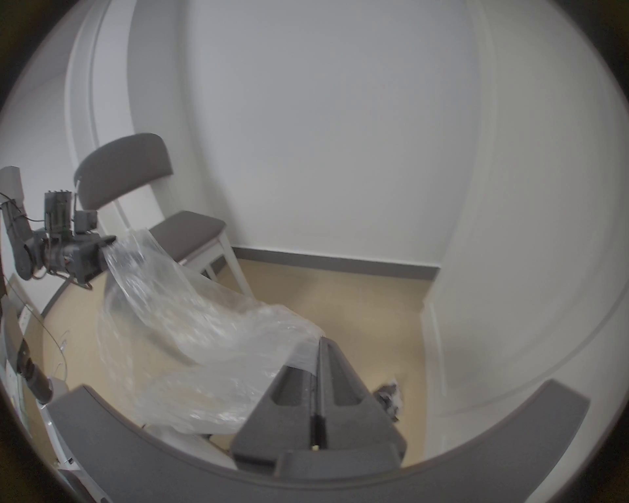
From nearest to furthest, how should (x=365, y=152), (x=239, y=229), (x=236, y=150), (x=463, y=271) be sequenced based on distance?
(x=463, y=271) < (x=365, y=152) < (x=236, y=150) < (x=239, y=229)

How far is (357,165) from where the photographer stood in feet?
1.793

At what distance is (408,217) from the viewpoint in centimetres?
60.4

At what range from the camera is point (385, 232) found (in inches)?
26.48

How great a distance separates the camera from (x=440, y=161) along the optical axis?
449mm

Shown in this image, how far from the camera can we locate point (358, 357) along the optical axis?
521mm

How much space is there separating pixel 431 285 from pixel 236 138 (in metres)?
1.118

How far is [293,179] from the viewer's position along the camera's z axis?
641 millimetres

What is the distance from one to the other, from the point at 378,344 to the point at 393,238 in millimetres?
430

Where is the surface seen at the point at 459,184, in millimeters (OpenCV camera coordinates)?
(533, -247, 467)

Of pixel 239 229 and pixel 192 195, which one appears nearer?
pixel 192 195

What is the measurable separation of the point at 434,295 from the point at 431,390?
299 mm

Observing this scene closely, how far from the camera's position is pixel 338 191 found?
2.046 ft

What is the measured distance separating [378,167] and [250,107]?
0.533m

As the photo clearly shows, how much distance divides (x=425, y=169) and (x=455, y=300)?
43.5cm

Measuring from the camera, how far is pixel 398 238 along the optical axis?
2.193 ft

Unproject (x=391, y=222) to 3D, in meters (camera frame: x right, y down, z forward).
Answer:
(0.315, -0.123, 0.636)

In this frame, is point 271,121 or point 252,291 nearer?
point 271,121

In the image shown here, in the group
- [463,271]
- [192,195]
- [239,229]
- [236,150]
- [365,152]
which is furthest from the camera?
[239,229]

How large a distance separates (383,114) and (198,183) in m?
0.875

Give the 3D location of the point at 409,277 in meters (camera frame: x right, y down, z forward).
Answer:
(0.480, 0.125, 0.765)

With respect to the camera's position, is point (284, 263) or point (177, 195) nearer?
point (177, 195)

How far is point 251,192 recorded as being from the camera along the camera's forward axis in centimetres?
72.6
